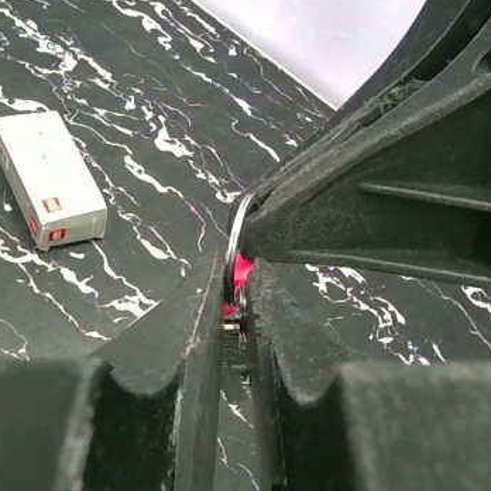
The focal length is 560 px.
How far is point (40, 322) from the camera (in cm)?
39.0
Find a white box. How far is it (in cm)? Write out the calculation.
Location: (55, 189)
Edges: (13, 194), (83, 162)
Size in the image = sqrt((83 - 13)^2 + (194 - 162)^2) = 77 px
Physical size: about 6.0 cm
Distance = focal length * physical size / size in the image = 560 * 6.0 / 77 = 43.6 cm
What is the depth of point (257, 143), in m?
0.606
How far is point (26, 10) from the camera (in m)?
0.601
